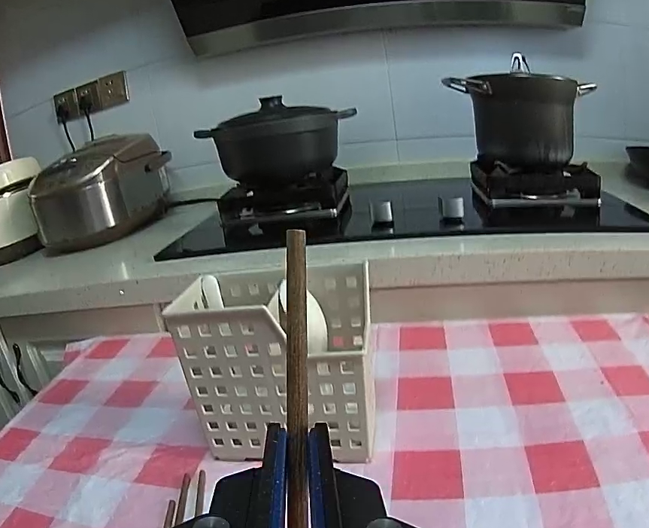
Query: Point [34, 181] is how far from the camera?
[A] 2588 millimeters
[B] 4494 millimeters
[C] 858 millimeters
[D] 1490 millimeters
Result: [C]
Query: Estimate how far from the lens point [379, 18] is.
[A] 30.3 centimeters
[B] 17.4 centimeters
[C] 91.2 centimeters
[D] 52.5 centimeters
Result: [C]
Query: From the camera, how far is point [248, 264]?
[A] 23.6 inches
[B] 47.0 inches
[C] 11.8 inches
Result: [A]
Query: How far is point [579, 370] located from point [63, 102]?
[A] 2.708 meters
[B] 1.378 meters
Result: [B]
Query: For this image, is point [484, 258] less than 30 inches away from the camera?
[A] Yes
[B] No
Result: [A]
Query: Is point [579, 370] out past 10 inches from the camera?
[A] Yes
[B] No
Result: [A]
